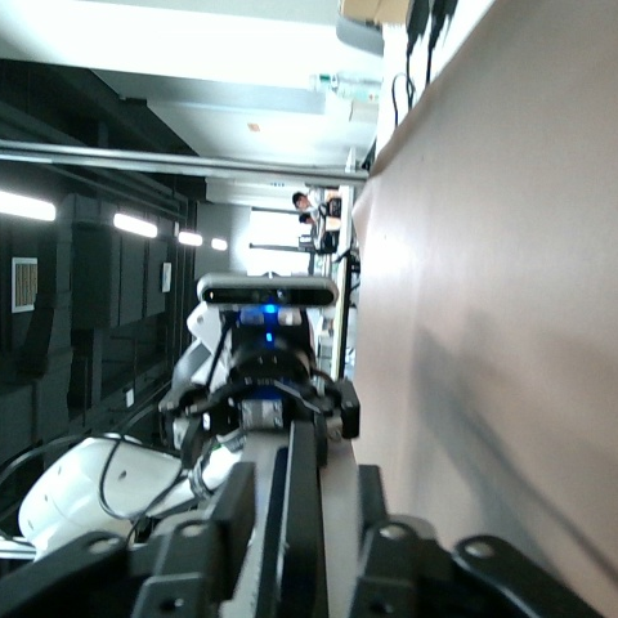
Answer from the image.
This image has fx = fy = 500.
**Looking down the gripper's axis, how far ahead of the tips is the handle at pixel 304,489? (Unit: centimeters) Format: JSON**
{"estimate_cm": 1.0}

